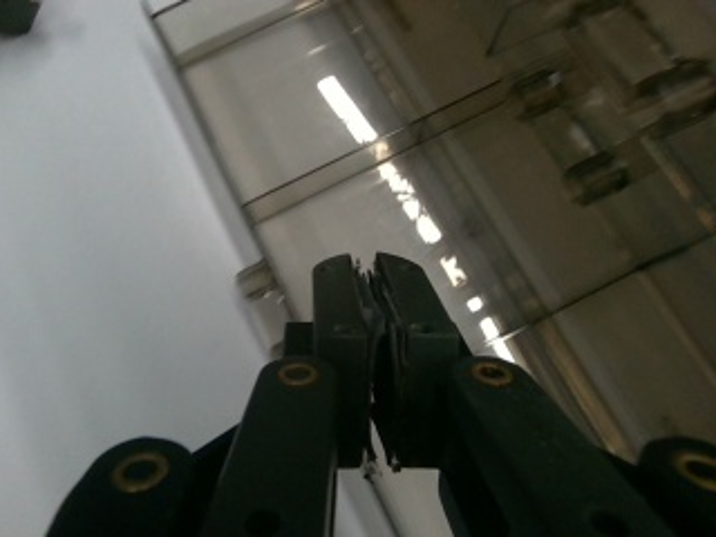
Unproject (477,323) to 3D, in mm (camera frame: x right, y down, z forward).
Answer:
(39, 18, 162)

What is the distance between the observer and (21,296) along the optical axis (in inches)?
6.30

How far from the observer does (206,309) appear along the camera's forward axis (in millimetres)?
161

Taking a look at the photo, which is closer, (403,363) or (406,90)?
(403,363)

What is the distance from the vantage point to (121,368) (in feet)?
0.509

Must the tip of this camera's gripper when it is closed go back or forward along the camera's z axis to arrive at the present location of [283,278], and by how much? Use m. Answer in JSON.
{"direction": "forward", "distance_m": 0.051}

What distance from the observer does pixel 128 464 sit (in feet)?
0.179

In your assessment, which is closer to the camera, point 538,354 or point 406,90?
point 538,354

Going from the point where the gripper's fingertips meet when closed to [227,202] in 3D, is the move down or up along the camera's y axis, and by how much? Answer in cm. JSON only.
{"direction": "up", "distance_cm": 3.0}

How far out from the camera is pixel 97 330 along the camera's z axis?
158mm

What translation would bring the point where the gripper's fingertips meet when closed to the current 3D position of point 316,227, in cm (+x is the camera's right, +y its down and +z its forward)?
(-1.5, -2.1, 5.6)

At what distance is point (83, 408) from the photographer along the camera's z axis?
0.152 meters

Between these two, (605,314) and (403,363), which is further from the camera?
(605,314)

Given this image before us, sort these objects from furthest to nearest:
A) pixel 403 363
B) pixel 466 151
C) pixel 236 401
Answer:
pixel 466 151
pixel 236 401
pixel 403 363

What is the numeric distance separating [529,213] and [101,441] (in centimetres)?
16.0

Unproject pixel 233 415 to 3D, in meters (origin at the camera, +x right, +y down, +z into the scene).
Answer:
(-0.040, 0.047, 0.153)

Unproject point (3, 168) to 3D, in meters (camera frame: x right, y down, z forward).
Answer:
(-0.133, -0.038, 0.172)

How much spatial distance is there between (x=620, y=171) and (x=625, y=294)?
0.216 feet

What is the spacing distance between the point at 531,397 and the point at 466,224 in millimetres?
110

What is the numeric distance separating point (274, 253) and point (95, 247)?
64mm

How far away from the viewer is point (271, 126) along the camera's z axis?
0.179 metres

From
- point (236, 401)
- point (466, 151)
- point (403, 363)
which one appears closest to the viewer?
point (403, 363)

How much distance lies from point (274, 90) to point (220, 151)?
3.1 cm

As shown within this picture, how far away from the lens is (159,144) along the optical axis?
0.579 ft

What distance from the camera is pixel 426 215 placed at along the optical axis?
171mm

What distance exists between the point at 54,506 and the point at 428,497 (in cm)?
11.6

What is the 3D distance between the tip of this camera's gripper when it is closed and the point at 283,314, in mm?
54
